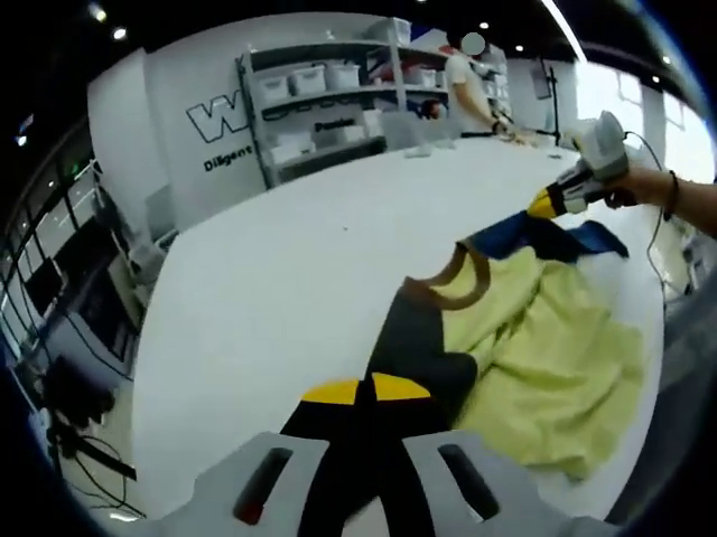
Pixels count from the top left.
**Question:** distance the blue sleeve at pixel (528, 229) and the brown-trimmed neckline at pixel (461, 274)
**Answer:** ~0.5 feet

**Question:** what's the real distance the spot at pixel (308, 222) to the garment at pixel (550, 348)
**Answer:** ~1.7 feet

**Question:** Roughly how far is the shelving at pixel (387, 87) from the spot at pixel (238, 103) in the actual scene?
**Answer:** ~5.0 feet

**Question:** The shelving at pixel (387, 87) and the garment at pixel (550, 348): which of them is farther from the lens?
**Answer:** the shelving

